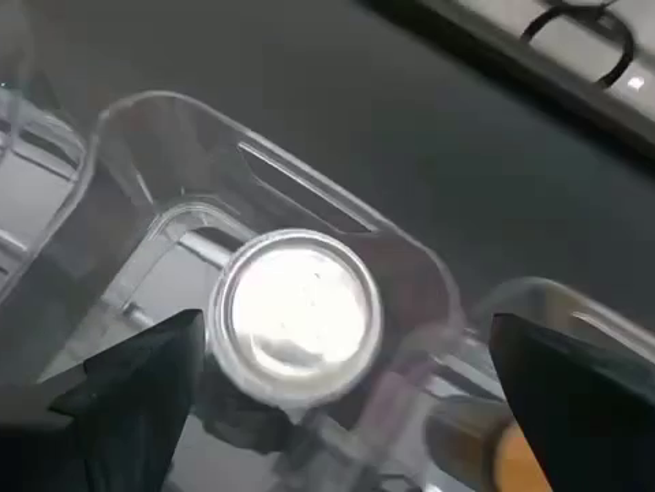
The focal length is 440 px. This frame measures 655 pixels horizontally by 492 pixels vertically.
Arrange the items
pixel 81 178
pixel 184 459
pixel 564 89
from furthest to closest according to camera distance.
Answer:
pixel 564 89
pixel 81 178
pixel 184 459

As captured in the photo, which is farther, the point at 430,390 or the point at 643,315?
the point at 643,315

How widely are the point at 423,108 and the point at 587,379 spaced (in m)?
0.27

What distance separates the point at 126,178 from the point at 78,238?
46 mm

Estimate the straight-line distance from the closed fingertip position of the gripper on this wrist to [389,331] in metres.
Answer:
0.17

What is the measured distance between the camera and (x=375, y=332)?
14.1 cm

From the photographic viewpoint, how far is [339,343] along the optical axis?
5.43 inches

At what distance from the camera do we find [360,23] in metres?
0.33

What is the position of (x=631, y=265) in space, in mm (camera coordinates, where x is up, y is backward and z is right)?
(-14, -322, 215)

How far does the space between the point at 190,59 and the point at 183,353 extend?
0.26 m

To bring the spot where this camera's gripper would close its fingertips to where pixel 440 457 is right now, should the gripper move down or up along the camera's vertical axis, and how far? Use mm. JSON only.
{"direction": "down", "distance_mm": 108}

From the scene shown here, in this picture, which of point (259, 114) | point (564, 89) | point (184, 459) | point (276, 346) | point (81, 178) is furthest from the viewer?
point (564, 89)

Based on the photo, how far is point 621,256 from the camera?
12.68 inches

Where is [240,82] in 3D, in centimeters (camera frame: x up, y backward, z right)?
(11.1, -29.9, -5.9)

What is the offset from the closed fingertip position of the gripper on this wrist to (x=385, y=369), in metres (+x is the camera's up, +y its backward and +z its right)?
(-0.057, -0.164, 0.030)

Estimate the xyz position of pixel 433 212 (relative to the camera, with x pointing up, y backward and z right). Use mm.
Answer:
(22, -303, 71)

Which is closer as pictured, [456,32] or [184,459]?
[184,459]

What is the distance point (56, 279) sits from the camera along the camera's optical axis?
0.25 meters

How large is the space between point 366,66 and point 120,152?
7.05 inches

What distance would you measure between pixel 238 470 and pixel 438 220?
0.20 meters

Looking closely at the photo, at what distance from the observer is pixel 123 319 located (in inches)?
9.94

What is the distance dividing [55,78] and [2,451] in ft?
0.99

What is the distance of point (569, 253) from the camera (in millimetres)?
315

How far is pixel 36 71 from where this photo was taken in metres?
0.28

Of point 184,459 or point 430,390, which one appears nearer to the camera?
point 184,459

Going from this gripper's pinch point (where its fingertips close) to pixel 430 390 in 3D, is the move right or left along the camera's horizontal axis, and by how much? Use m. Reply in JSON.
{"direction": "right", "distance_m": 0.058}

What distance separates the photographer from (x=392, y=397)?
27.0 centimetres
